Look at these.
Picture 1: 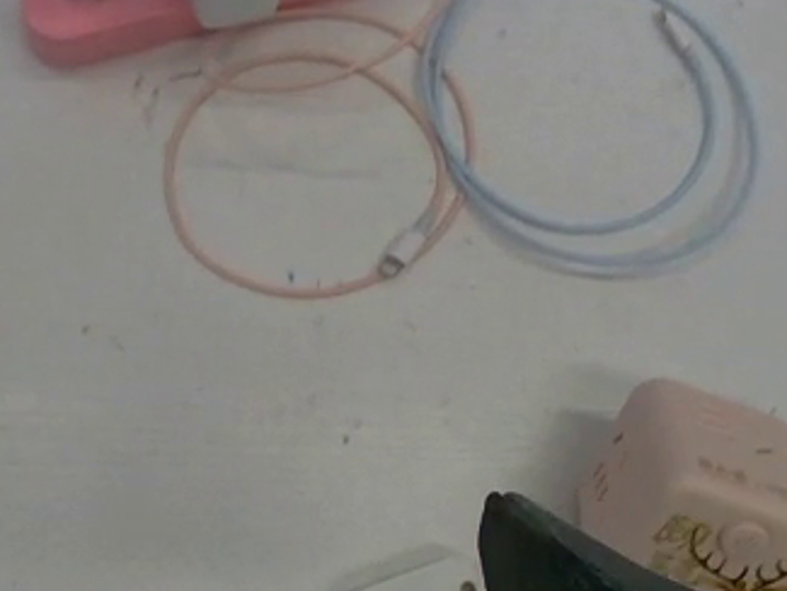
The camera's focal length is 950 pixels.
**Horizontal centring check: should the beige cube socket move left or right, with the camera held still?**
Left

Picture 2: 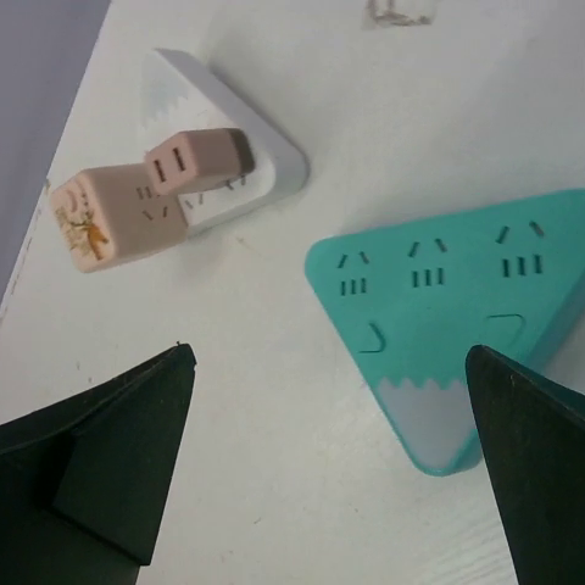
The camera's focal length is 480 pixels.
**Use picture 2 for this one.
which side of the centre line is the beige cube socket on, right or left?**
Left

